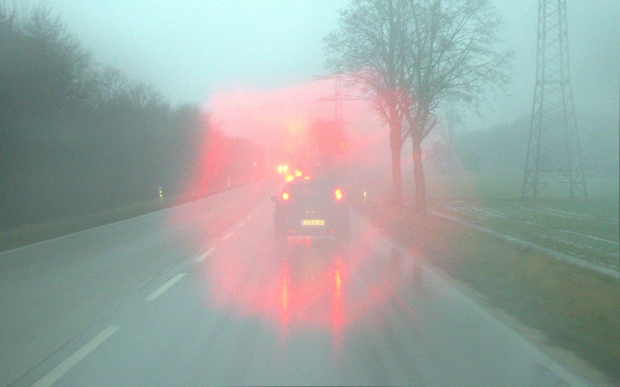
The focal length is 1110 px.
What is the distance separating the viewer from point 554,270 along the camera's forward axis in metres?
15.5

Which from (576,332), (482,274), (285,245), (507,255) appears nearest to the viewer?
(576,332)

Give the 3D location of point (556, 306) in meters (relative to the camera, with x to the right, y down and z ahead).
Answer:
(2.82, 1.32, 12.56)

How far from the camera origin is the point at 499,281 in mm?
15487

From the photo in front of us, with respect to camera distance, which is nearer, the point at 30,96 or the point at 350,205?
the point at 350,205

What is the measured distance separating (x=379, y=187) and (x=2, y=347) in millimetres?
42036

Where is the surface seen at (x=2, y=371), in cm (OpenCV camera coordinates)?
(-239, 141, 865)

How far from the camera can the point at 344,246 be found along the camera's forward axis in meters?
23.2

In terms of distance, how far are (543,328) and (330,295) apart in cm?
1180

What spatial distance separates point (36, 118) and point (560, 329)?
36.9m

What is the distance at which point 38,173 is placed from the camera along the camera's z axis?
1766 inches

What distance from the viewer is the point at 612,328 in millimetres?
11228

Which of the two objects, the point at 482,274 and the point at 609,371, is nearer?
the point at 609,371

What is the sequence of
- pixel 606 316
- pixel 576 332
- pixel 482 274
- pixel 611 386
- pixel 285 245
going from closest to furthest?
pixel 611 386 → pixel 576 332 → pixel 606 316 → pixel 482 274 → pixel 285 245

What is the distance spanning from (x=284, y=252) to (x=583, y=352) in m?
13.6

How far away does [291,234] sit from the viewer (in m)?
23.0

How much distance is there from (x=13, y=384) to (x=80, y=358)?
90 centimetres

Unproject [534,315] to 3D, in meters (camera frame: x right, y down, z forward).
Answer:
(2.49, 1.38, 12.16)

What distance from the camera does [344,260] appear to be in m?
23.0

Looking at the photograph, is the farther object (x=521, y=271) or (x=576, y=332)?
(x=521, y=271)

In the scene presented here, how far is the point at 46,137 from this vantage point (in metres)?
46.6

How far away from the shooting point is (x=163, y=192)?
51233 mm

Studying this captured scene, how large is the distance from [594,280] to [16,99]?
2964cm
